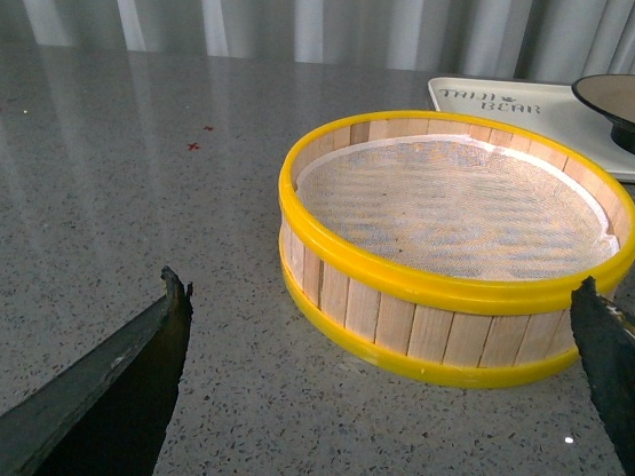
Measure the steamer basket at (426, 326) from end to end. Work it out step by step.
Actual size: about 17.5 cm
Opposite edges: (282, 209), (615, 288)
Size in pixels = sqrt((615 - 282)^2 + (288 - 209)^2) = 342 px
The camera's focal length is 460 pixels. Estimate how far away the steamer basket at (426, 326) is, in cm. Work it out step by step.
Depth = focal length * actual size / size in pixels = 460 * 17.5 / 342 = 23.5 cm
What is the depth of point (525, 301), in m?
0.203
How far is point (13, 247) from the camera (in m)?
0.313
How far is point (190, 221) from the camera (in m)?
0.349
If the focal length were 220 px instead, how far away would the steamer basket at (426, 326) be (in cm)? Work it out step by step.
Depth = focal length * actual size / size in pixels = 220 * 17.5 / 342 = 11.3 cm
